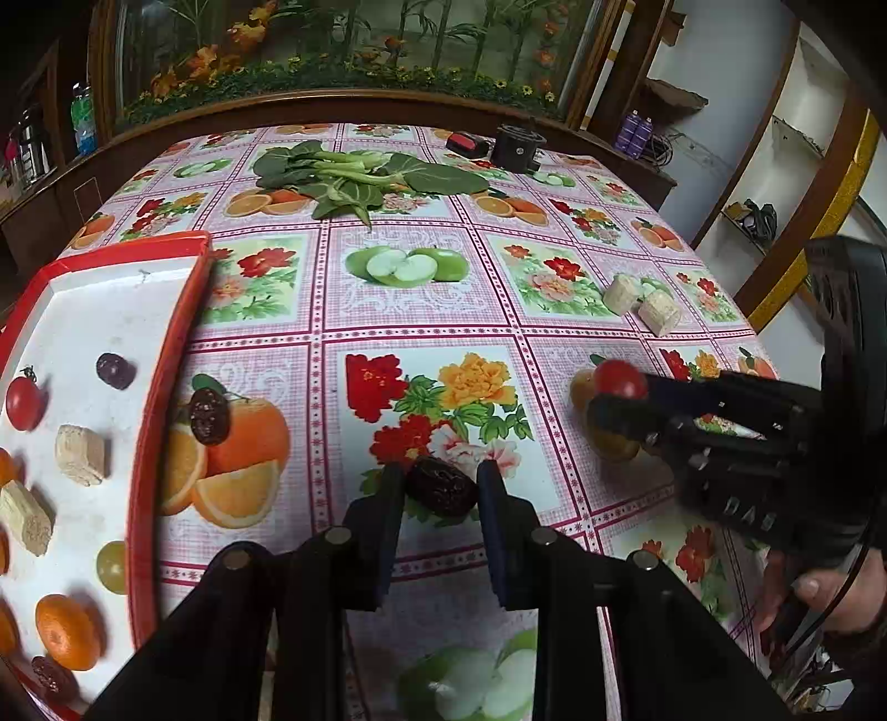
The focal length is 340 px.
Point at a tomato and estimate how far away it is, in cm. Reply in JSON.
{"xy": [621, 379], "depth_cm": 15.1}
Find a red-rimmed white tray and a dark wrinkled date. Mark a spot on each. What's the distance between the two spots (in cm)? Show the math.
Red-rimmed white tray: at (167, 355), depth: about 12.2 cm
Dark wrinkled date: at (442, 492), depth: about 11.0 cm
Offset in the image plane: about 13.7 cm
Depth offset = 12.2 - 11.0 = 1.2 cm
Straight-line distance = sqrt(offset in the image plane^2 + depth offset^2) = sqrt(13.7^2 + 1.2^2) = 13.8 cm
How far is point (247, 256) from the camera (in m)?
0.207
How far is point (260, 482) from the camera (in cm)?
12.9
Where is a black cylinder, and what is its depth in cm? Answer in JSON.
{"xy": [519, 147], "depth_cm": 37.2}
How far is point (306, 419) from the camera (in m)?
0.151
